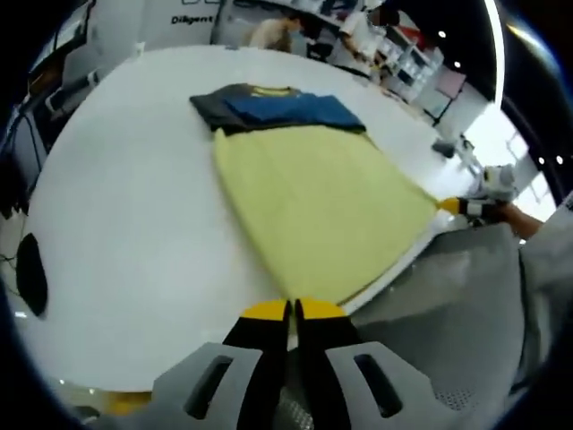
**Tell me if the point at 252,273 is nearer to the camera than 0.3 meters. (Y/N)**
Y

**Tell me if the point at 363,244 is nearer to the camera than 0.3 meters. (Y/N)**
Y

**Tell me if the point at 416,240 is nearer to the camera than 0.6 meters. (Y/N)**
Y

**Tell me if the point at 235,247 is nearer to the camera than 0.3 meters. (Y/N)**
Y

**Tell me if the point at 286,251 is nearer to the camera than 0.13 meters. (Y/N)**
N

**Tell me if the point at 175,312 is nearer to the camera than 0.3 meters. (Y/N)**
Y

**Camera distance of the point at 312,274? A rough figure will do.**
Approx. 0.16 meters

